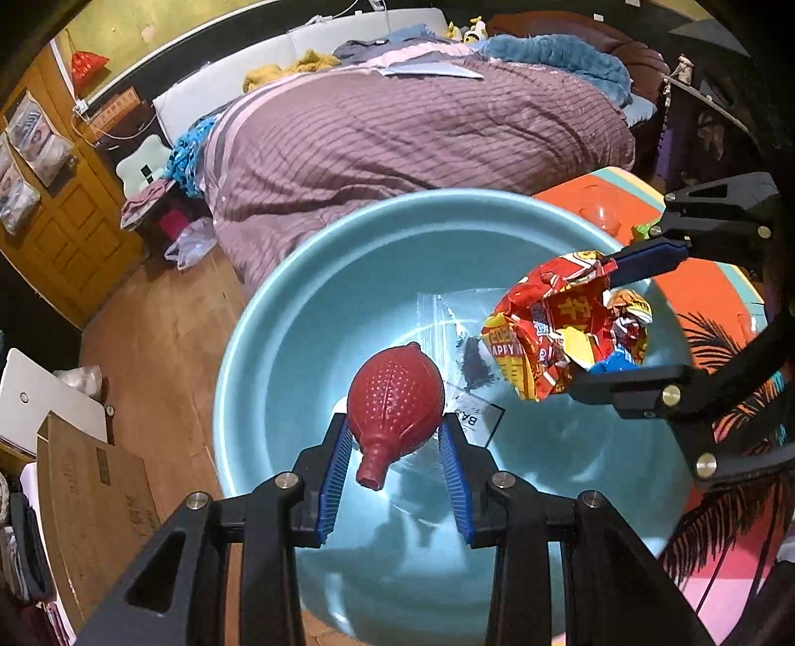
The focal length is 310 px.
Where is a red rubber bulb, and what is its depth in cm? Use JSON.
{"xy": [395, 403], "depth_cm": 10.0}
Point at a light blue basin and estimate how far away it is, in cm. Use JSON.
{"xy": [308, 318], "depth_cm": 20.2}
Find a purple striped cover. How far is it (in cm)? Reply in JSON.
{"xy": [398, 129], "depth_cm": 42.6}
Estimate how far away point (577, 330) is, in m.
0.11
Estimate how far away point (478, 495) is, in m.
0.07
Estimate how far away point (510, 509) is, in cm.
6.4
